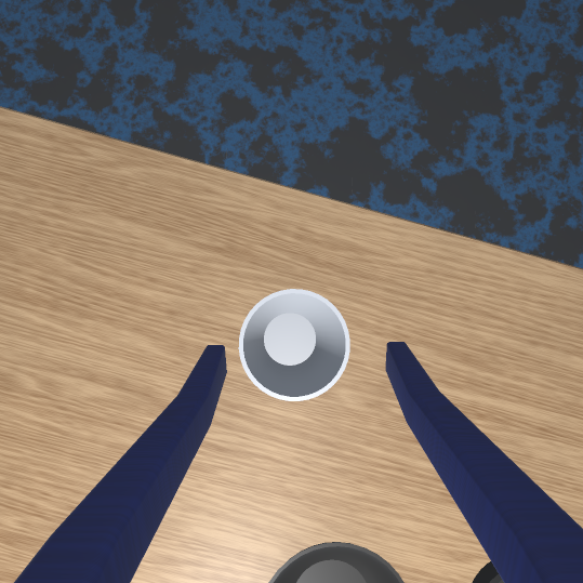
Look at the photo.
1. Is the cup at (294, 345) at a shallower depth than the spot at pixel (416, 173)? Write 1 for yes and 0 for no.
1
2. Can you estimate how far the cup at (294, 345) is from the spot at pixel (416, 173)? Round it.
approximately 108 cm
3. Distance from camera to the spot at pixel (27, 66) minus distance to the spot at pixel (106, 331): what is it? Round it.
approximately 90 cm
